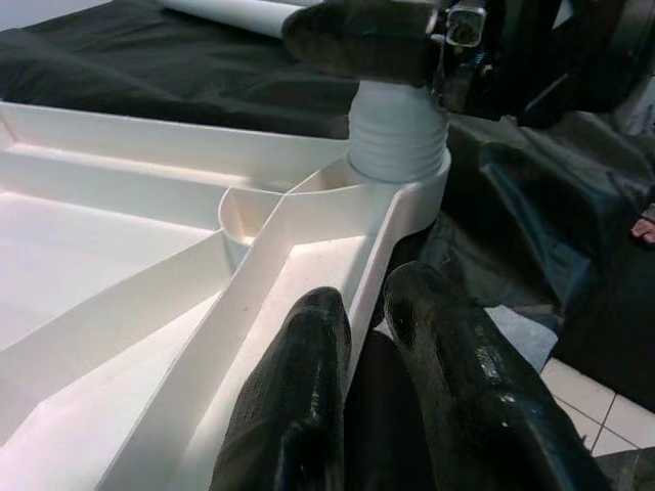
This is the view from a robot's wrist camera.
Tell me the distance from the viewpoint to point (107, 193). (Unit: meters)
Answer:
~0.225 m
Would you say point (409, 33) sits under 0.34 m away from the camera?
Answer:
yes
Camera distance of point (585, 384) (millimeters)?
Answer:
~849 mm
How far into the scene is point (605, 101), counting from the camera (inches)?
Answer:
~5.4 in
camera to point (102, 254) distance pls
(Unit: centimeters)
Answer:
~20.9 cm
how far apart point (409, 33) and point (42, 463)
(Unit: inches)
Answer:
~7.5 in
